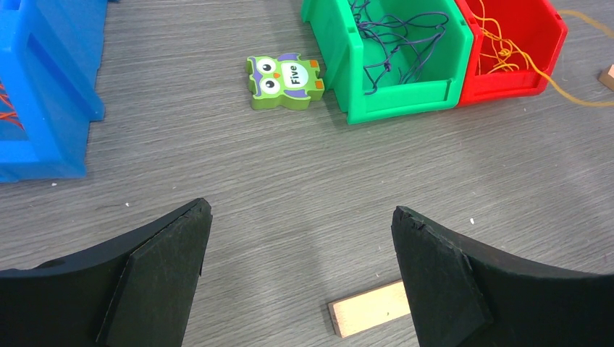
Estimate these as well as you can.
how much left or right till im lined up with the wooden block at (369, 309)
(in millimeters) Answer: 51 millimeters to the right
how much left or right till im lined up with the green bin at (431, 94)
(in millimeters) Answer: 122 millimeters to the right
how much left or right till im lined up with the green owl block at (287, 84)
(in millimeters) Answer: 15 millimeters to the left
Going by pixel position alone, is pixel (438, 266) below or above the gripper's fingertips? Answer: below
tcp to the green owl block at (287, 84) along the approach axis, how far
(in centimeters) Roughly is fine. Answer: 17 centimeters
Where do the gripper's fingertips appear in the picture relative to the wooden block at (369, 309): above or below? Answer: above
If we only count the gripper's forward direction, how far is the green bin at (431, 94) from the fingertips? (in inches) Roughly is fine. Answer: 7 inches
